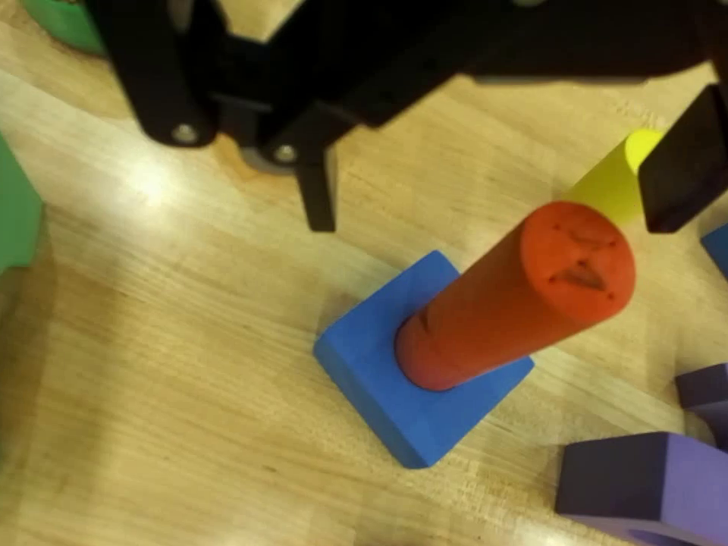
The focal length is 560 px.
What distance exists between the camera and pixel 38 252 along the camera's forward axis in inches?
9.61

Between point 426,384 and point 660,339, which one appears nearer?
point 426,384

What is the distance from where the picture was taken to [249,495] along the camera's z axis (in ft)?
0.765

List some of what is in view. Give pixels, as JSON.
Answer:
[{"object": "yellow cylinder", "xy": [602, 183]}, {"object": "flat blue block", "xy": [382, 402]}, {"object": "tall red cylinder", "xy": [512, 312]}]

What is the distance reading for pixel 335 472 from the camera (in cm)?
24.4

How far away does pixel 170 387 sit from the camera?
0.239m

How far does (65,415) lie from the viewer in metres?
0.226

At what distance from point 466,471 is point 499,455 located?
0.019m

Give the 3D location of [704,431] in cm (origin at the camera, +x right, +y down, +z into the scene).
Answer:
(18.4, 8.6, 29.8)

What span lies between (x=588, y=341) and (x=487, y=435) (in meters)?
0.081

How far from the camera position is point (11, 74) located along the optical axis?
0.876ft

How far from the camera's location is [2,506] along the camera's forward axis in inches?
8.33

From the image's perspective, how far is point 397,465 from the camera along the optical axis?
0.823 feet

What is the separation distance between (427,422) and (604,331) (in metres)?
0.137

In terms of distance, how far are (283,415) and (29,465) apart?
0.099 meters

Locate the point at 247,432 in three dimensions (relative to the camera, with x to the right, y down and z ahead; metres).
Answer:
(-0.050, 0.069, 0.241)

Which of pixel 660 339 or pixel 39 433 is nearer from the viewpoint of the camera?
pixel 39 433
